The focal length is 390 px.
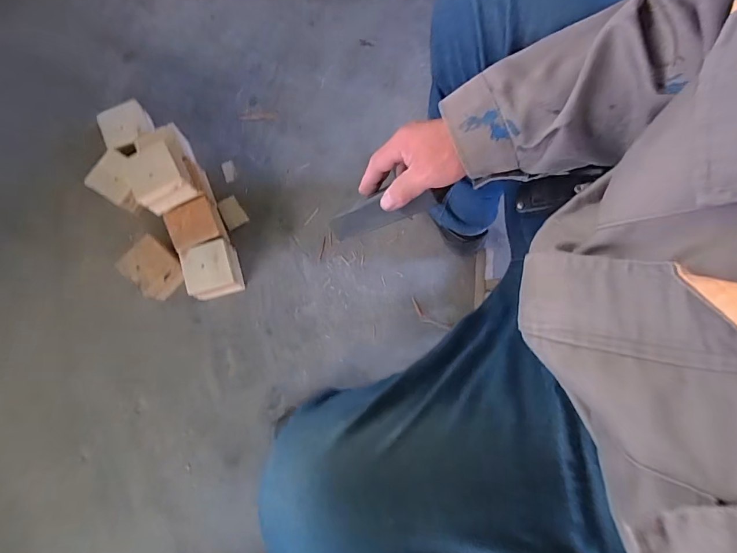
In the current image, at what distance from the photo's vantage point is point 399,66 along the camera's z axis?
92.8cm

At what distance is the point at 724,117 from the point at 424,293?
24.74 inches

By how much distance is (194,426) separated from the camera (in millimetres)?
768

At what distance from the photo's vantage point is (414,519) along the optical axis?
0.268m

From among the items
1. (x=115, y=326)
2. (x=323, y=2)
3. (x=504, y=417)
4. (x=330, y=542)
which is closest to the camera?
(x=330, y=542)

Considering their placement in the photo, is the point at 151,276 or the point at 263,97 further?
the point at 263,97

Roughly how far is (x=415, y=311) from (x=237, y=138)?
56.3cm

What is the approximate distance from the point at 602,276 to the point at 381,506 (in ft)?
0.686

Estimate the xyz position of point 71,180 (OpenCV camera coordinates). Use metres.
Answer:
(-0.681, -0.218, 0.859)

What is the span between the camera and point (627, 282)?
245 mm

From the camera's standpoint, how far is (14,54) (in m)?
0.983

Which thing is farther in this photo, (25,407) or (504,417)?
(25,407)

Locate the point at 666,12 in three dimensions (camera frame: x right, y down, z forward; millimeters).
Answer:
(226, -202, 312)

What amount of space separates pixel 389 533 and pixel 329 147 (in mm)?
774

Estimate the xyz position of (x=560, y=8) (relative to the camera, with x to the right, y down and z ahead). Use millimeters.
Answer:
(193, -271, 407)

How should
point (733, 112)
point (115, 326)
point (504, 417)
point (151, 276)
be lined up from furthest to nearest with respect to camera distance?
point (115, 326) → point (151, 276) → point (504, 417) → point (733, 112)

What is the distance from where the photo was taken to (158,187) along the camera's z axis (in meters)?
0.704

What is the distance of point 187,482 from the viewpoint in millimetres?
749

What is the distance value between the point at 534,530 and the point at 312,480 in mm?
162

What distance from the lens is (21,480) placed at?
79.3cm

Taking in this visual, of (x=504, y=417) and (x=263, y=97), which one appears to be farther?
(x=263, y=97)

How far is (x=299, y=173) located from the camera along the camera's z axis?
34.07 inches

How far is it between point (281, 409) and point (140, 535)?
1.248ft
